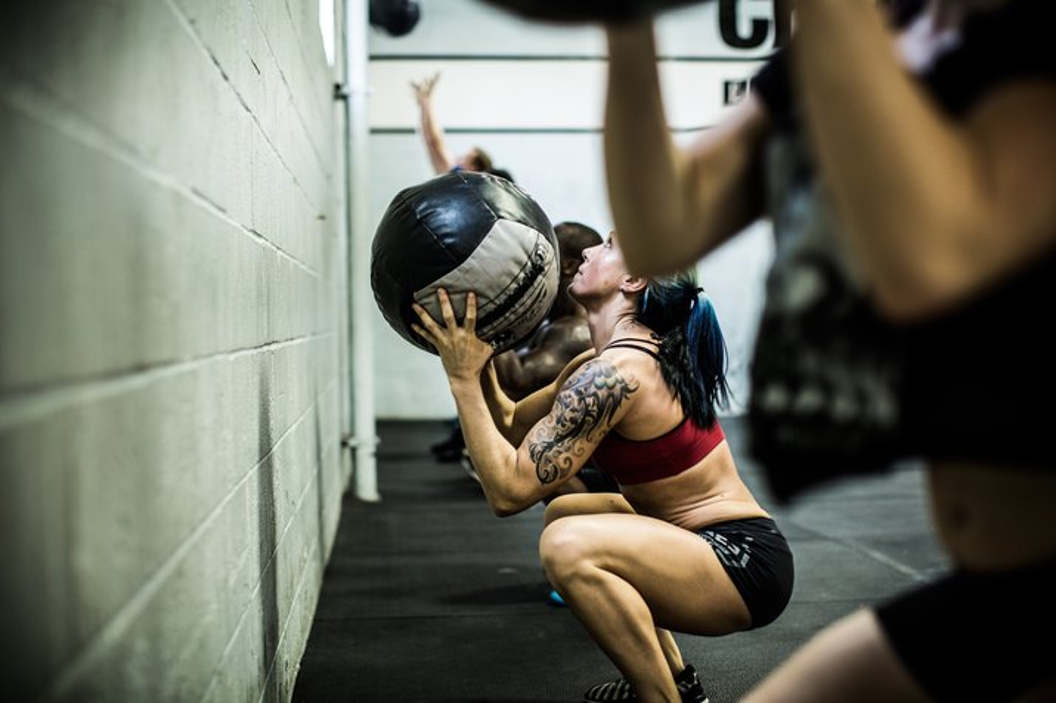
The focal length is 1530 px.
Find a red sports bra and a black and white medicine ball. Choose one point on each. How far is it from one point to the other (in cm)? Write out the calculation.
Red sports bra: pixel (656, 449), depth ≈ 299.7 cm
Black and white medicine ball: pixel (465, 256), depth ≈ 277.0 cm
Gap across the image ≈ 51.6 cm
Depth gap = 299.7 - 277.0 = 22.7 cm
Straight-line distance = √(gap across the image² + depth gap²) = √(51.6² + 22.7²) = 56.4 cm
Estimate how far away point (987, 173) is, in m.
1.610
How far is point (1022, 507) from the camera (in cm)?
173.0
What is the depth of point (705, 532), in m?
2.977
